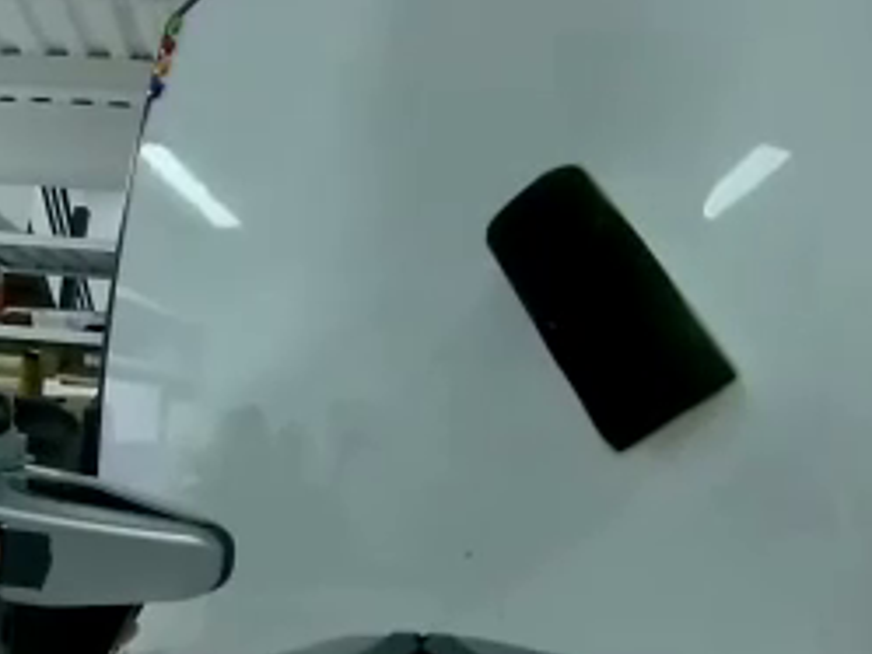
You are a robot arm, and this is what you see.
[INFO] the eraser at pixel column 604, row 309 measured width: 6.2 cm
